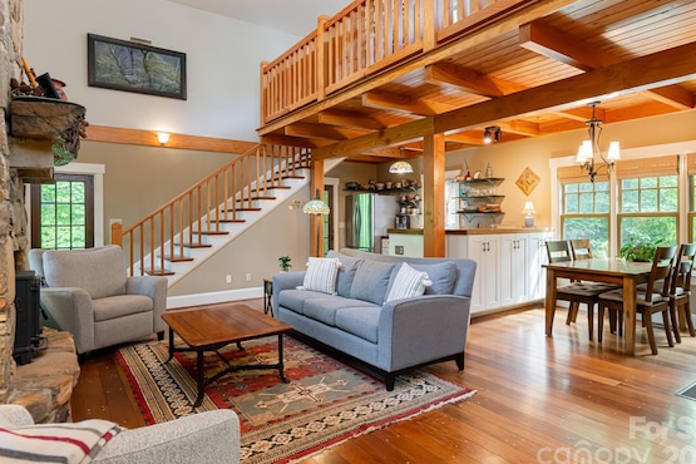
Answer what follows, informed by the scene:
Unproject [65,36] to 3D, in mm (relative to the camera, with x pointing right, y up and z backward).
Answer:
(-3929, 2721, -5738)

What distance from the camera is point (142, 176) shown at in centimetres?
629

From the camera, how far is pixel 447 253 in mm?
4985

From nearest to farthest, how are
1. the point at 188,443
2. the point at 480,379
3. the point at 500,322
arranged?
the point at 188,443 → the point at 480,379 → the point at 500,322

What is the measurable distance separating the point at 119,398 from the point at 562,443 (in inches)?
112

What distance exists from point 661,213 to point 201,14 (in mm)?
7324

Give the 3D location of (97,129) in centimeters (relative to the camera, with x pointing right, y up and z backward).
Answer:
(-359, 147, -593)

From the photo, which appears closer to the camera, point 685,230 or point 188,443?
point 188,443

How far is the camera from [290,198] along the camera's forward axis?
691 centimetres

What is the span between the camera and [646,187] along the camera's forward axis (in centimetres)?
490

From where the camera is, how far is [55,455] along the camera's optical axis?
0.80m

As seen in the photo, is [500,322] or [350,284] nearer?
[350,284]

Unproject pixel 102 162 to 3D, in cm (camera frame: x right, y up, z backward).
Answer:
(-354, 101, -597)

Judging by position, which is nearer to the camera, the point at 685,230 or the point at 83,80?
the point at 685,230

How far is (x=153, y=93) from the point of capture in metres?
6.40

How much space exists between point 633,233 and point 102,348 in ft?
19.8

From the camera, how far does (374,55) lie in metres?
4.04

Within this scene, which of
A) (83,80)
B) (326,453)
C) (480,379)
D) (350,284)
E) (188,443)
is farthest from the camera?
(83,80)

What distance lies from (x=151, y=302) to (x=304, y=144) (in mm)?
3507

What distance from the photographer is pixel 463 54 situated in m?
3.16

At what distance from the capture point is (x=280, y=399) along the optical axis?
9.41 ft

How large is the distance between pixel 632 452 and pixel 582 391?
751 millimetres

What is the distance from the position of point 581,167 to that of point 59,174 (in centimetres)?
708
